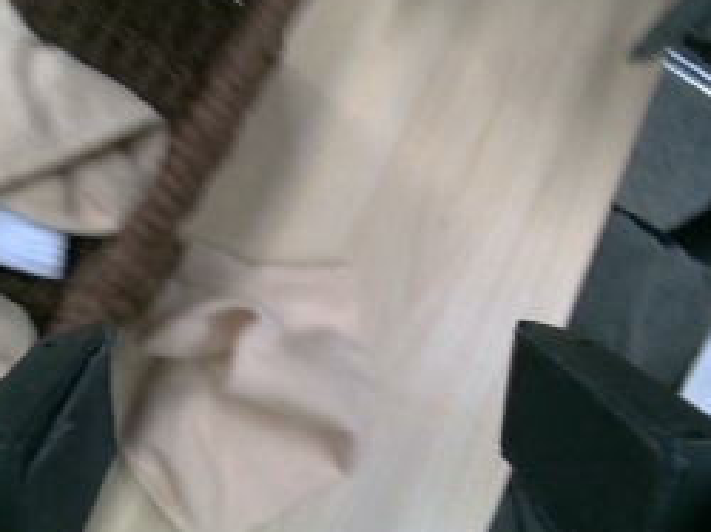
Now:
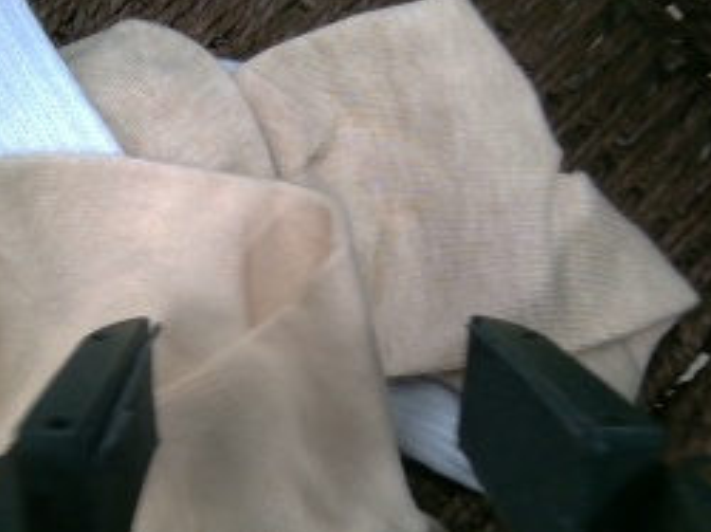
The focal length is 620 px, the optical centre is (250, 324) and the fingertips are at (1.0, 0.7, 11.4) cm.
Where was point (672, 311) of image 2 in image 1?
[130, 123]
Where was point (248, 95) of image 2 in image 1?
out of view
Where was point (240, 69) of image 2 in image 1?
out of view
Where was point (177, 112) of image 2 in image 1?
out of view
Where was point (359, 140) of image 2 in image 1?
out of view
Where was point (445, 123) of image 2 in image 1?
out of view
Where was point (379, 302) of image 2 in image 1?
out of view
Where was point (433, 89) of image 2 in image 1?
out of view
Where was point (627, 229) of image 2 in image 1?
[91, 76]
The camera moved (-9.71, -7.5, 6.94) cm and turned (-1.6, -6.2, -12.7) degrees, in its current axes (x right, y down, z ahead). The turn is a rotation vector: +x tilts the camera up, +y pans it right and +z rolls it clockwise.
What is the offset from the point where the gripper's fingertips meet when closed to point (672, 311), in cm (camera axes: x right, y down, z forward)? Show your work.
Match in image 1: (130, 123)
Lens distortion: small
Without the rotation = (130, 123) rotated by (1.6, 6.2, 12.7) degrees = (246, 92)
Parallax in x = 246 - 672 = -426 px
Pixels from centre = 246 - 250 = -4 px
Depth = (focal length * move right - pixels from centre * move ahead) / parallax = (620 * (-9.71) - (-4) * 6.94) / (-426) = (-6020.2 - (-27.76)) / (-426) = -5992.44 / (-426) = 14.1 cm
Right of the camera = (x - centre x) * depth / focal length = (672 - 250) * 14.1 / 620 = 9.6 cm
Down from the camera = (y - centre y) * depth / focal length = (311 - 324) * 14.1 / 620 = -0.3 cm
From the fingertips = (right, down, depth) - fingertips = (9.6, -0.3, 14.1) - (1.0, 0.7, 11.4) = (8.6, -1.0, 2.7) cm
Would closing now pinch that exact spot? no
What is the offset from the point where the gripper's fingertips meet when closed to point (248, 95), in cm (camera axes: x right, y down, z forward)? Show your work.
Match in image 1: out of view, so can't triangulate
Depth by eye ~ 13.0 cm
Right of the camera = (x - centre x) * depth / focal length = (248 - 250) * 13.0 / 620 = 0.0 cm
Down from the camera = (y - centre y) * depth / focal length = (95 - 324) * 13.0 / 620 = -4.8 cm
From the fingertips = (right, down, depth) - fingertips = (0.0, -4.8, 13.0) - (1.0, 0.7, 11.4) = (-1.0, -5.5, 1.6) cm
Would closing now pinch that exact spot? no
